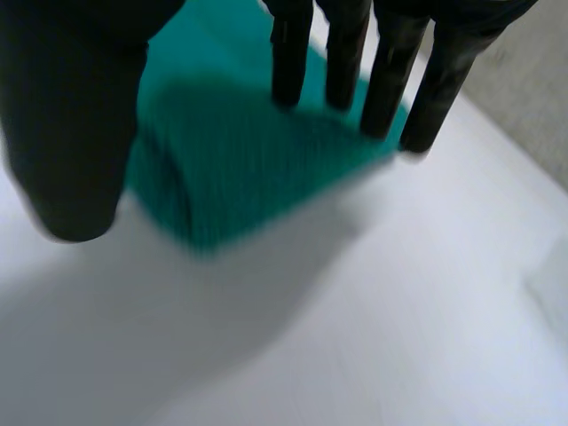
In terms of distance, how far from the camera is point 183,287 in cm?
12.4

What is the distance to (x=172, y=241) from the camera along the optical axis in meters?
0.133

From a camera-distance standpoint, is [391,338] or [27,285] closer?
[27,285]

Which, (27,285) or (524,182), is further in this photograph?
(524,182)

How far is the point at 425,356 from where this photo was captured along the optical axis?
164mm

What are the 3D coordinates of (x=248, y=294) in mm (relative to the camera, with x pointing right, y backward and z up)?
(-12, -136, -33)

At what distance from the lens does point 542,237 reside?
34.5 centimetres

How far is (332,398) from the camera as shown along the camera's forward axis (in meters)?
0.128

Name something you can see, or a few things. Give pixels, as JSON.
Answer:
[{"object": "green towel", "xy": [232, 151]}]

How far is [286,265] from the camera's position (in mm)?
155

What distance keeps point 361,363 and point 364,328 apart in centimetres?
1.6

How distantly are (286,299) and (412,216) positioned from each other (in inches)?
5.16

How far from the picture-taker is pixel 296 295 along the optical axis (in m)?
0.148

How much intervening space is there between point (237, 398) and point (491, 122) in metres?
0.620

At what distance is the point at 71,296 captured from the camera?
0.105 m

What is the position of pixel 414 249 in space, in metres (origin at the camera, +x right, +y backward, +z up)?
(0.082, -0.214, -0.024)

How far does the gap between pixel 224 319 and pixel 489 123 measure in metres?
0.587

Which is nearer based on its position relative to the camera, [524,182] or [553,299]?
[553,299]
